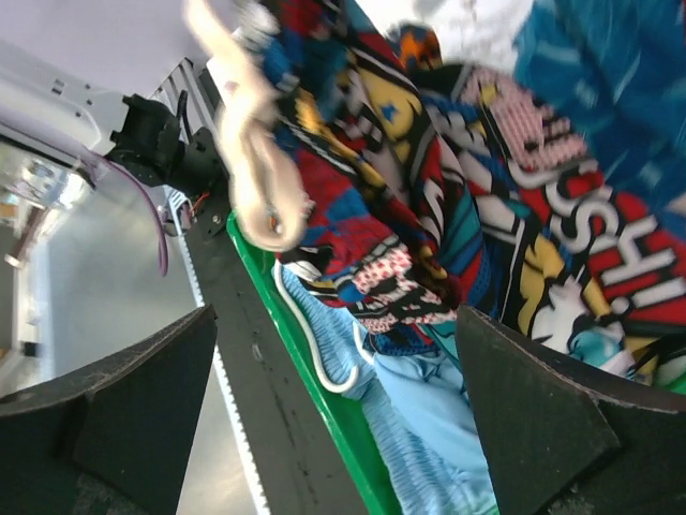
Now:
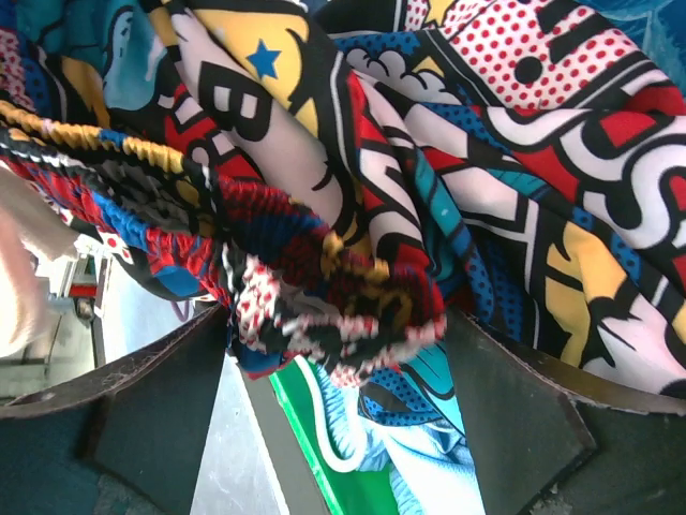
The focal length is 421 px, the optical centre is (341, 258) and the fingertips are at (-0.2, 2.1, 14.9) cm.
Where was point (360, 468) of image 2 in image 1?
[346, 394]
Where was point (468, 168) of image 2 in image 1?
[491, 196]
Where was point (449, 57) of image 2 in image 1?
[493, 128]
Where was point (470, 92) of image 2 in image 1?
[498, 151]
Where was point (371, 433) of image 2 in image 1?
[362, 367]
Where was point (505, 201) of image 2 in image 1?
[507, 219]
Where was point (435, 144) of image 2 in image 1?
[473, 178]
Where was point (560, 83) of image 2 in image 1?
[547, 158]
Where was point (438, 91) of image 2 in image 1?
[480, 146]
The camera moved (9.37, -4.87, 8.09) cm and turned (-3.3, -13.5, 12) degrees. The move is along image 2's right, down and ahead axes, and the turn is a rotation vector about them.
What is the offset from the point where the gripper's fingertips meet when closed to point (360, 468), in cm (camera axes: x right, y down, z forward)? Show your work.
Match in image 1: (346, 394)
Lens distortion: small
Corrected for the turn = (346, 394) rotated by (3.3, 13.5, -12) degrees = (472, 358)
Parallax in x = 472 - 360 = 112 px
Pixels from centre = 472 - 341 = 131 px
Depth = (focal length * move right - pixels from centre * move ahead) / parallax = (421 * 9.37 - 131 * 8.09) / 112 = (3944.77 - 1059.79) / 112 = 2884.98 / 112 = 25.8 cm
Right of the camera = (x - centre x) * depth / focal length = (360 - 341) * 25.8 / 421 = 1.2 cm
Down from the camera = (y - centre y) * depth / focal length = (468 - 258) * 25.8 / 421 = 12.9 cm
Offset = (right, down, depth) - fingertips = (1.2, 12.9, 25.8) - (-0.2, 2.1, 14.9) = (1.4, 10.8, 10.9) cm
Between the fingers? no
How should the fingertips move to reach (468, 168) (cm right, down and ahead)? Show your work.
Match in image 1: (491, 196)
Lens distortion: small
Corrected for the turn = (491, 196) rotated by (3.3, 13.5, -12) degrees = (596, 117)
Parallax in x = 596 - 468 = 128 px
Pixels from centre = 596 - 341 = 255 px
Depth = (focal length * move right - pixels from centre * move ahead) / parallax = (421 * 9.37 - 255 * 8.09) / 128 = (3944.77 - 2062.95) / 128 = 1881.82 / 128 = 14.7 cm
Right of the camera = (x - centre x) * depth / focal length = (468 - 341) * 14.7 / 421 = 4.4 cm
Down from the camera = (y - centre y) * depth / focal length = (168 - 258) * 14.7 / 421 = -3.1 cm
Offset = (right, down, depth) - fingertips = (4.4, -3.1, 14.7) - (-0.2, 2.1, 14.9) = (4.6, -5.2, -0.2) cm
Between the fingers? no
